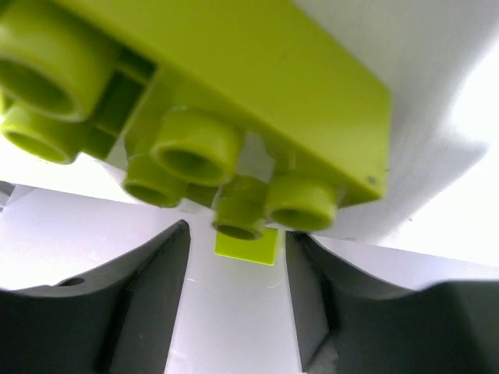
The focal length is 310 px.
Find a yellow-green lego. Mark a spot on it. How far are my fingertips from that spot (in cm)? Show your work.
Where the fingertips would meet: pixel (236, 225), depth ≈ 14.9 cm
Yellow-green lego: pixel (175, 77), depth ≈ 3.2 cm
Forward = object depth − fingertip depth = 3.2 − 14.9 = -11.7 cm
Right of the fingertips ≈ -0.1 cm
Down from the fingertips ≈ -2.9 cm
Total distance = √(forward² + right² + down²) = √((-11.7)² + (-0.1)² + (-2.9)²) = 12.1 cm
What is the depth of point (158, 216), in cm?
20.2
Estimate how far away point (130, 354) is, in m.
0.078
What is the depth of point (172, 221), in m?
0.199
